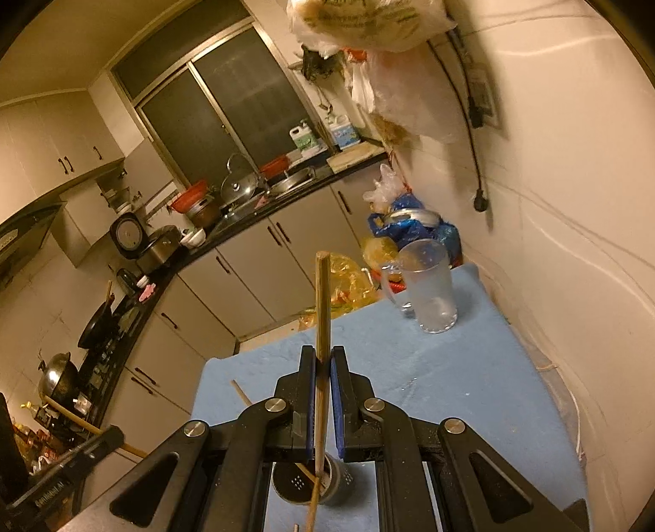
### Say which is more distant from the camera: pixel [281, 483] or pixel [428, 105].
pixel [428, 105]

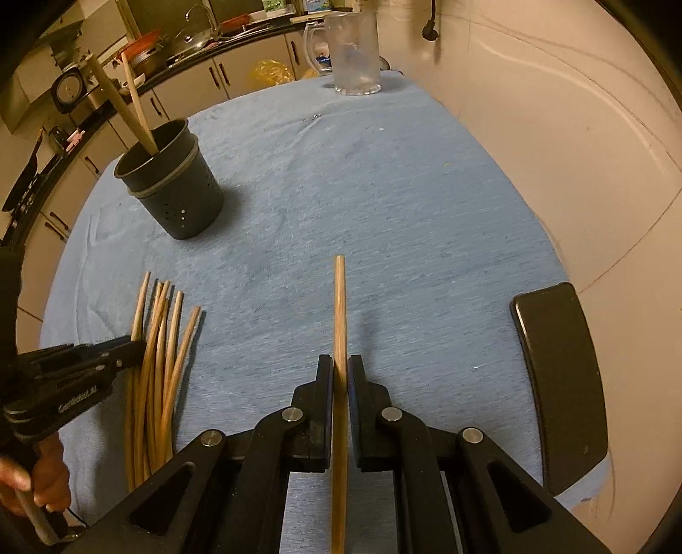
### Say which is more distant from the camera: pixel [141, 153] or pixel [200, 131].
pixel [200, 131]

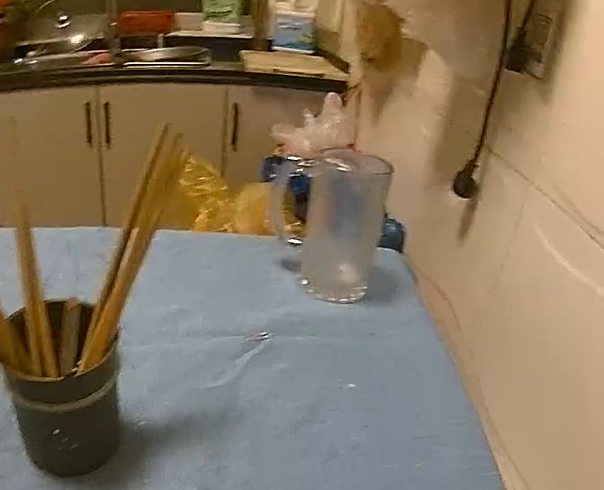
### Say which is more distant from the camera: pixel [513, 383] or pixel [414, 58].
pixel [414, 58]

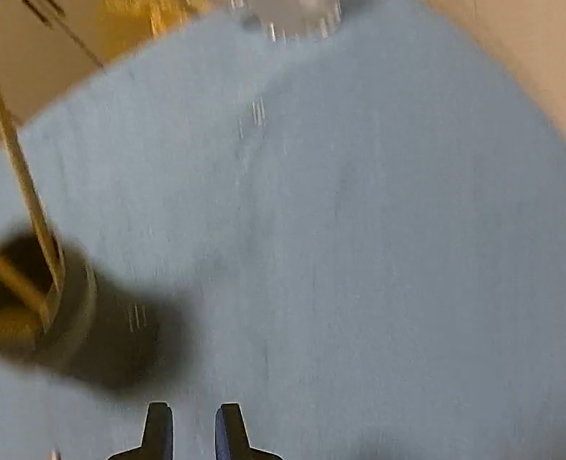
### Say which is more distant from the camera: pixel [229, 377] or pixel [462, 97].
pixel [462, 97]

